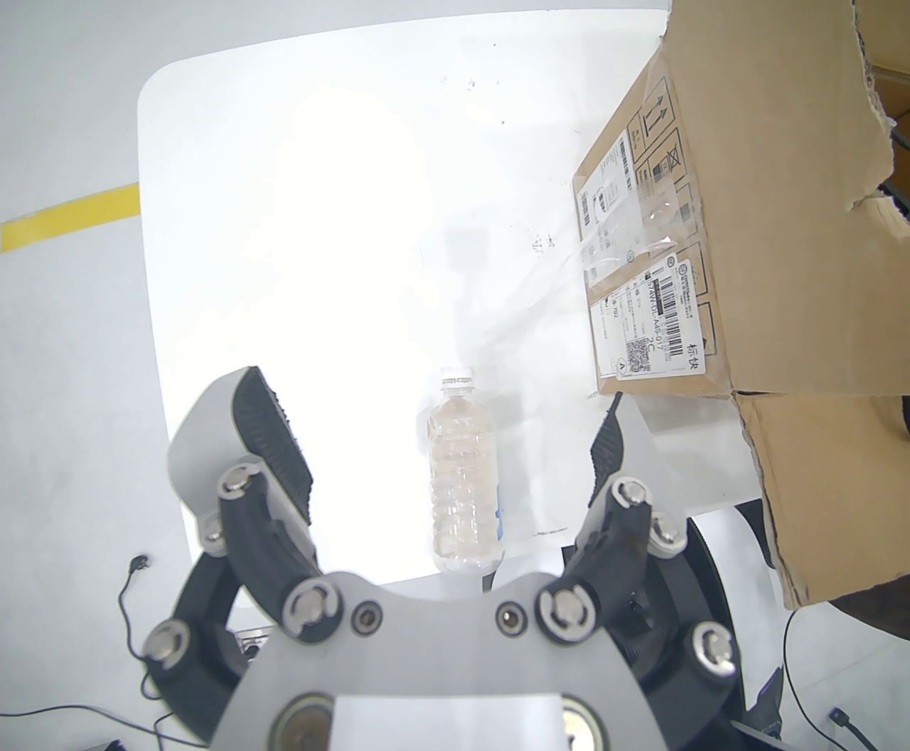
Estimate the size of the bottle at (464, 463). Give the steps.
Real span ≈ 17.0 cm
Edges: (460, 366), (469, 573)
Span in the image = √((469 − 460)² + (573 − 366)²) = 207 px
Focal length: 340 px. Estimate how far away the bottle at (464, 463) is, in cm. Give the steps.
Distance = focal length × real span / span in the image = 340 × 17.0 / 207 = 27.9 cm
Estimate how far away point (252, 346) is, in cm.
33.8
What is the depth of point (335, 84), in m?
0.348
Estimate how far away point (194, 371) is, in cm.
33.4
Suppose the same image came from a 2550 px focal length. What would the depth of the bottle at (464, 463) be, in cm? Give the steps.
Distance = focal length × real span / span in the image = 2550 × 17.0 / 207 = 209.4 cm
